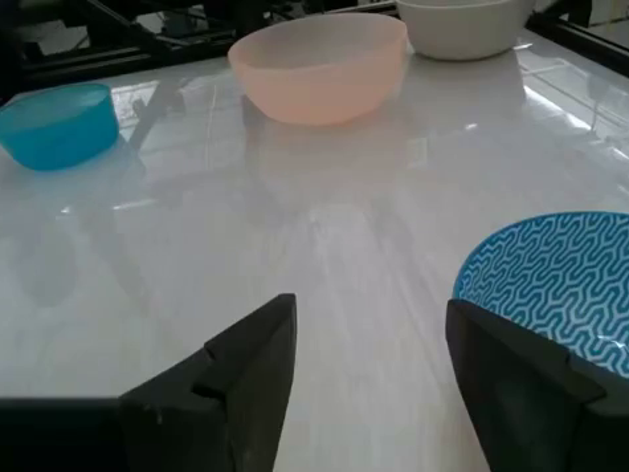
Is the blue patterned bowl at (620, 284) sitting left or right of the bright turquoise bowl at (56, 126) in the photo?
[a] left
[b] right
b
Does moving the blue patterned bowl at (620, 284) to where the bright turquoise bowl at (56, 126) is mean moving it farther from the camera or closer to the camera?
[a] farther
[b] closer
a
